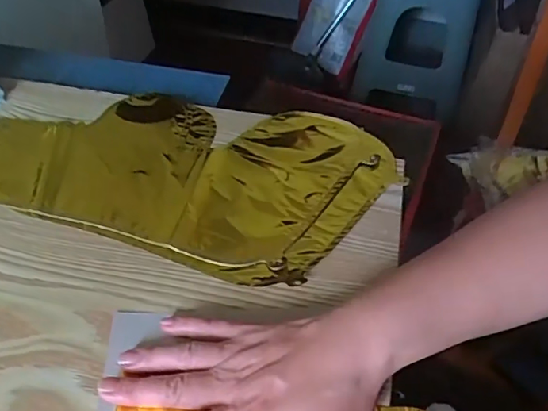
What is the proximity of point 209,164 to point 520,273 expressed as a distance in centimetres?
27.5

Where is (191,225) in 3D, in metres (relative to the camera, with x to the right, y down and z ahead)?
(-0.069, 0.017, 0.418)

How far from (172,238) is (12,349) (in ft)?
0.46

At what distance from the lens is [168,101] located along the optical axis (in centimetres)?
54.8

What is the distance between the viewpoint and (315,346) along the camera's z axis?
296 mm

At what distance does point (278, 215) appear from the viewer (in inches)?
16.97

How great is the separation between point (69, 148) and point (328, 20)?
5.994 feet

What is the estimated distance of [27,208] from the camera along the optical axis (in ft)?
1.40

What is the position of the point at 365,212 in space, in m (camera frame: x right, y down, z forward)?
(0.079, 0.006, 0.436)

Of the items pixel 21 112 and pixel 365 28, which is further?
pixel 365 28

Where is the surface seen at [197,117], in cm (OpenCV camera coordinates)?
(-8.0, -9.2, 52.9)

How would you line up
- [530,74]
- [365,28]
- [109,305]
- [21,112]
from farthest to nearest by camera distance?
[365,28] > [530,74] > [21,112] > [109,305]

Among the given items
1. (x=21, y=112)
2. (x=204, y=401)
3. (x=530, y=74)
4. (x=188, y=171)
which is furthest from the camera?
(x=530, y=74)

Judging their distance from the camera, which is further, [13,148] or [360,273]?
[13,148]

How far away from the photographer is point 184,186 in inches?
17.91

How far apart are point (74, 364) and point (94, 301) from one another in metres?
0.05

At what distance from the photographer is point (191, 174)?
0.46 metres

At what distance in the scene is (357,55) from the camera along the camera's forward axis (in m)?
2.13

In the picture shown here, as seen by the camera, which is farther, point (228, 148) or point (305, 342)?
point (228, 148)

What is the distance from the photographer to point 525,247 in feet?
1.03

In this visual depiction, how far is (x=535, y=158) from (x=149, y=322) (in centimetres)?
80.2

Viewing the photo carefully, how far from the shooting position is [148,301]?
1.198 ft

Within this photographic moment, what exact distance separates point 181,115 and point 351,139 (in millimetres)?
181
